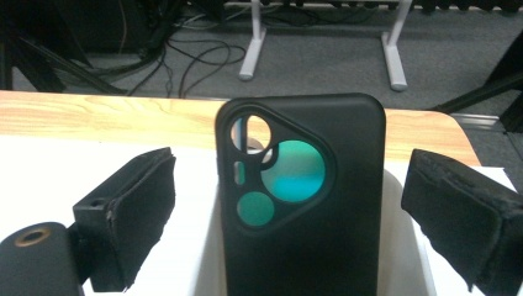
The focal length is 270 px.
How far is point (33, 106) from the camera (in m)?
0.362
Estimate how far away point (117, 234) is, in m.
0.063
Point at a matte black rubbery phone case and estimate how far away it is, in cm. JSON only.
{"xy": [302, 244], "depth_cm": 12.9}
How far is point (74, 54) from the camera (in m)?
1.242
